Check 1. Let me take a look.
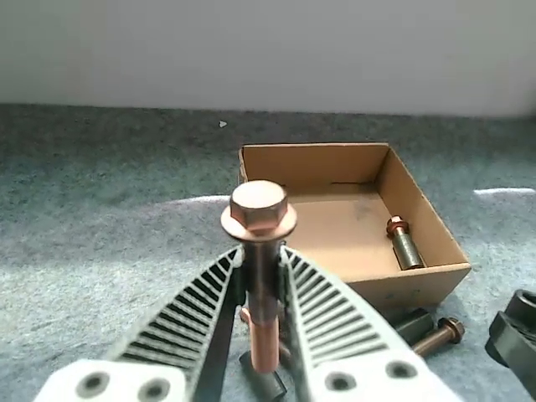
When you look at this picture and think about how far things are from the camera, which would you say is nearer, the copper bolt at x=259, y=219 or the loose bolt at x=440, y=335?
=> the copper bolt
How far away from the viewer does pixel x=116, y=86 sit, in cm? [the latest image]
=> 43.9 cm
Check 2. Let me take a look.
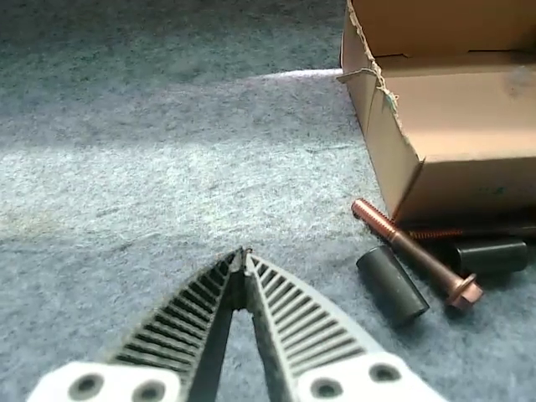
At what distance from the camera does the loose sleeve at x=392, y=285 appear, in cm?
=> 17.0 cm
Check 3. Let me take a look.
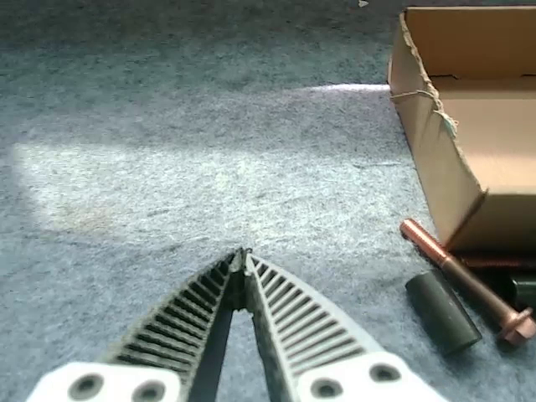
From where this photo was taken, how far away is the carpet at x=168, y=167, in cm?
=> 24.2 cm
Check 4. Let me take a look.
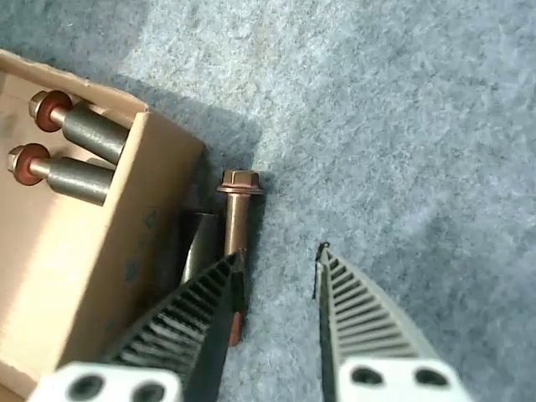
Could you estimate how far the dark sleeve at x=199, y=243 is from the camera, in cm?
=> 15.9 cm
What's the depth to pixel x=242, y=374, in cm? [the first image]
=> 25.5 cm
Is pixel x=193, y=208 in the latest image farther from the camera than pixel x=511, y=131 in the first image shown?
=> no
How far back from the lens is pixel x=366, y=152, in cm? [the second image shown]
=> 23.6 cm
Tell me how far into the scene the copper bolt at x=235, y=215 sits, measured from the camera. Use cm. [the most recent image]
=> 16.0 cm
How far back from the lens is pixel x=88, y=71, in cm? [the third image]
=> 30.6 cm
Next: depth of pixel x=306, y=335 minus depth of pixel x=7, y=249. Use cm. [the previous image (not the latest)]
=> -12.1 cm
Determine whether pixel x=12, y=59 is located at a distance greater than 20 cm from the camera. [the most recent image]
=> no
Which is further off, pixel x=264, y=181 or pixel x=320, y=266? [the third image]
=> pixel x=264, y=181
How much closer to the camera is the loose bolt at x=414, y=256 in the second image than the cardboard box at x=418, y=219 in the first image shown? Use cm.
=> 15.8 cm
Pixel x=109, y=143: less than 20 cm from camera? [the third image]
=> no
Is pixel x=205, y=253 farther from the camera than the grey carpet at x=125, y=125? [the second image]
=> no
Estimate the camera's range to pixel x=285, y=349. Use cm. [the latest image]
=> 16.3 cm
